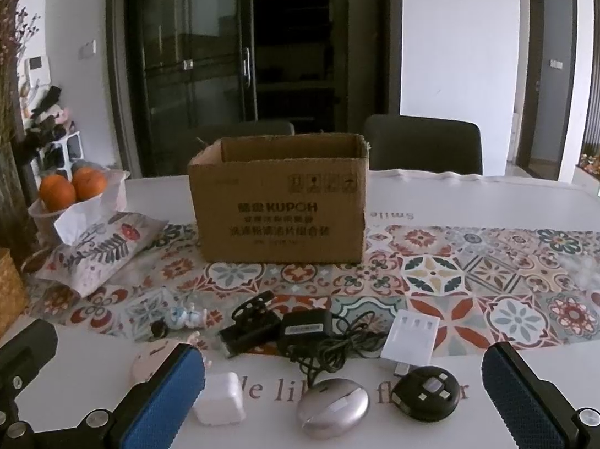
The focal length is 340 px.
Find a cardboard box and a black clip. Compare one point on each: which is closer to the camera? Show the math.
Cardboard box: pixel (270, 199), depth ≈ 41.4 cm
Black clip: pixel (258, 325), depth ≈ 33.4 cm
Compare the depths: 33.4 < 41.4
Closer: black clip
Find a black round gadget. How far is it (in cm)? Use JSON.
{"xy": [429, 392], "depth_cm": 26.0}
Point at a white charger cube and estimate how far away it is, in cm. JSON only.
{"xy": [218, 404], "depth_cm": 24.1}
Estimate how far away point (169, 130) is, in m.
1.680
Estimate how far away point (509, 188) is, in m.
0.745
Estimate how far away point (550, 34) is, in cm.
263.9
